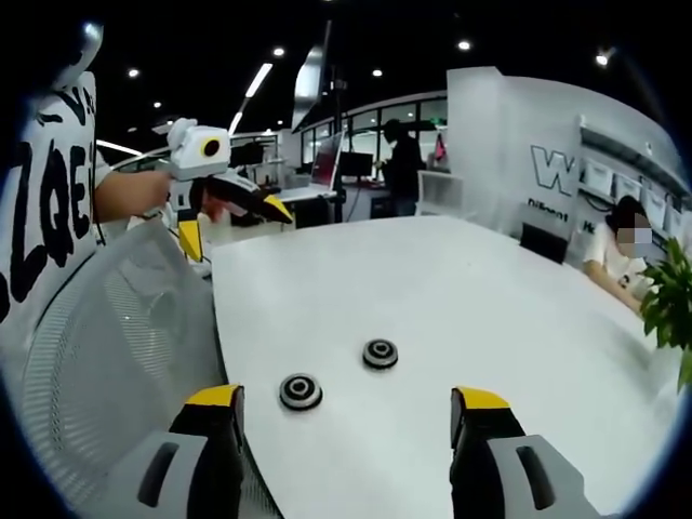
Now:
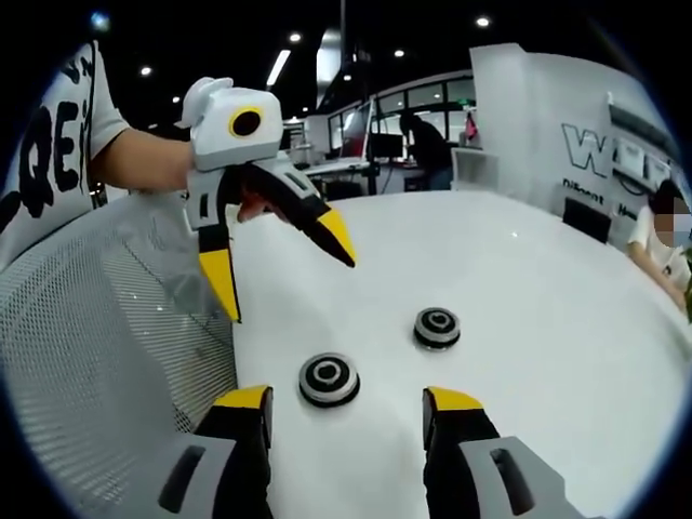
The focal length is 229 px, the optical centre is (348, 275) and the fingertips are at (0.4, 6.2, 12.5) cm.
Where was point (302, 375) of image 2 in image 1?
[281, 388]
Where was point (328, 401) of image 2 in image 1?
[300, 406]
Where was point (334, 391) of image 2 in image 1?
[304, 399]
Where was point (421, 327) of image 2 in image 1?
[367, 354]
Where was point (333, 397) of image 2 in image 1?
[304, 403]
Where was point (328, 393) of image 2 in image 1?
[300, 400]
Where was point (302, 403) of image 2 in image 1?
[280, 408]
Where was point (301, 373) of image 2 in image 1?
[280, 387]
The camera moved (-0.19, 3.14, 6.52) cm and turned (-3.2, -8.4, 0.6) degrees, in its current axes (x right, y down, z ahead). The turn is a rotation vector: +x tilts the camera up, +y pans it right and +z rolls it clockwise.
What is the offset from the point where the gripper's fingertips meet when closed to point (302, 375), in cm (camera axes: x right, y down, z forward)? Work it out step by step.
Match in image 1: (281, 388)
Lens distortion: too large to triangulate
Estimated depth: about 15.4 cm
Right of the camera: about -3.4 cm
Down from the camera: about 7.4 cm
Offset = (right, down, depth) - fingertips = (-3.4, 7.4, 15.4) - (0.4, 6.2, 12.5) = (-3.8, 1.2, 2.9) cm
Is that point where the fingertips would close? no
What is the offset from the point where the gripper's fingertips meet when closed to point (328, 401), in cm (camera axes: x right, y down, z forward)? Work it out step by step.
Match in image 1: (300, 406)
Lens distortion: too large to triangulate
Estimated depth: about 14.1 cm
Right of the camera: about -1.4 cm
Down from the camera: about 8.8 cm
Offset = (right, down, depth) - fingertips = (-1.4, 8.8, 14.1) - (0.4, 6.2, 12.5) = (-1.8, 2.6, 1.6) cm
Is that point where the fingertips would close? no
